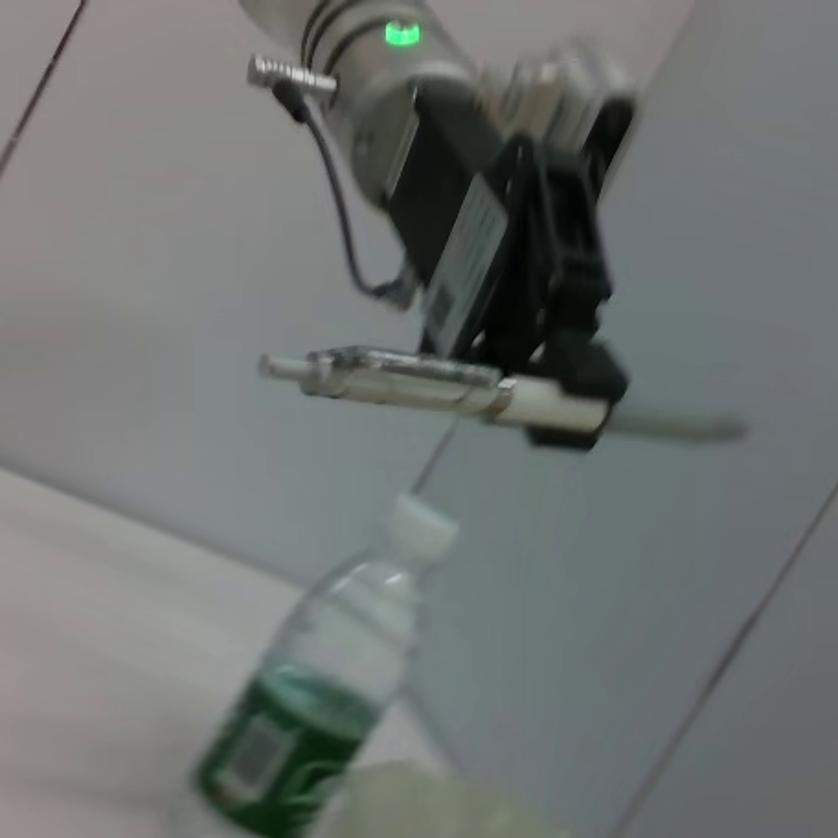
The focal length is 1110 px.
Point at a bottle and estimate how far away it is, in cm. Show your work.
Pixel: (318, 693)
Edge pixels: (262, 660), (374, 726)
Size in pixels = √((374 - 262)² + (726 - 660)²) = 130 px
Real size ≈ 5.6 cm
Distance from the camera = focal length · real size / size in pixels = 1110 · 5.6 / 130 = 47.8 cm
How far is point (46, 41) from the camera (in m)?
0.739
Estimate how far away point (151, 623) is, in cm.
70.0
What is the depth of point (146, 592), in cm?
74.3
